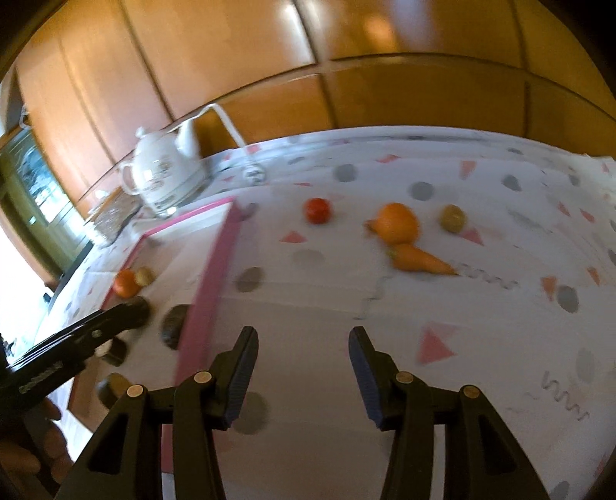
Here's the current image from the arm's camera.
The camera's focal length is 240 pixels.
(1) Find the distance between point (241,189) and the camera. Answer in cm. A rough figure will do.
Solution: 31 centimeters
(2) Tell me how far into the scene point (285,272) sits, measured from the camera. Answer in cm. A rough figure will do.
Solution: 21 centimeters
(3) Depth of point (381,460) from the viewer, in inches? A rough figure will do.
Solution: 4 inches
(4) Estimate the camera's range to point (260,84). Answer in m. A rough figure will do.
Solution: 0.34 meters
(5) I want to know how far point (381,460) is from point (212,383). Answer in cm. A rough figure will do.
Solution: 10 centimeters
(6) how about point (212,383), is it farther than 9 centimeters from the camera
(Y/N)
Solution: N
